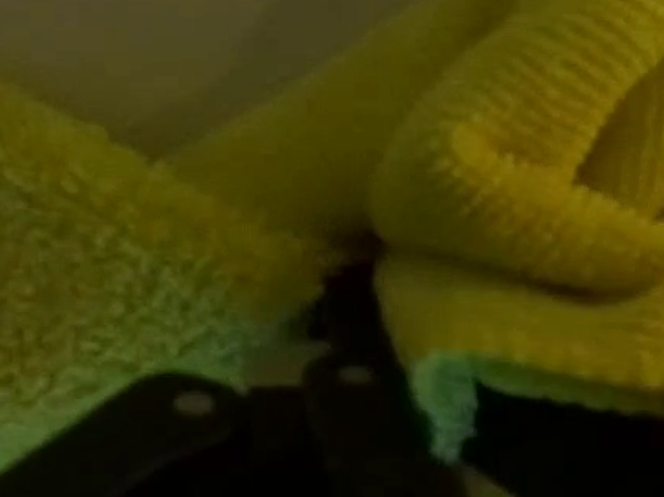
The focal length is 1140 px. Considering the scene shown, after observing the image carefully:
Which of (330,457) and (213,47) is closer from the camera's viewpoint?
(330,457)

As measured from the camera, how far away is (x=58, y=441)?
11.3 centimetres

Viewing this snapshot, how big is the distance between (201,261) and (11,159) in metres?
0.033

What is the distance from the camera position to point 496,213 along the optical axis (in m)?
0.137

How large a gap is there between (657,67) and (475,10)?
24 mm

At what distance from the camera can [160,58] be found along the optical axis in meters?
0.170

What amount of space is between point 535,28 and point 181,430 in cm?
6.5

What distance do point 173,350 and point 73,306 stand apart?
16 mm

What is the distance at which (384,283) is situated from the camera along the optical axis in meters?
0.148

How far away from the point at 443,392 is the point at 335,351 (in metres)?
0.013

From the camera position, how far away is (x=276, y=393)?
133 millimetres

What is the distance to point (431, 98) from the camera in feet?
0.468

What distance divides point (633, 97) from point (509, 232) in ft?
0.082

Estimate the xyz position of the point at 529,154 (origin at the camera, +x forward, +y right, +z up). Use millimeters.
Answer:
(139, 23, 11)

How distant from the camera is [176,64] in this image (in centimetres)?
17.0

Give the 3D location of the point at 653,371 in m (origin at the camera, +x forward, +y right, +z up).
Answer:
(0.126, 0.033, -0.013)

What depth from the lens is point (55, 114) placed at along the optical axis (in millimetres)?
172

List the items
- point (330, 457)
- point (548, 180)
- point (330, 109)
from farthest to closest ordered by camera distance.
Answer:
point (330, 109), point (548, 180), point (330, 457)

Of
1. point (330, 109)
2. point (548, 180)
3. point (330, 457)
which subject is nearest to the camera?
point (330, 457)

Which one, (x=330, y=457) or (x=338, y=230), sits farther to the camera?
(x=338, y=230)

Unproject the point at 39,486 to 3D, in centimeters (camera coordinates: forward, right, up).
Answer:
(10.5, -2.7, -2.2)

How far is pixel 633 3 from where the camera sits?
0.460 ft
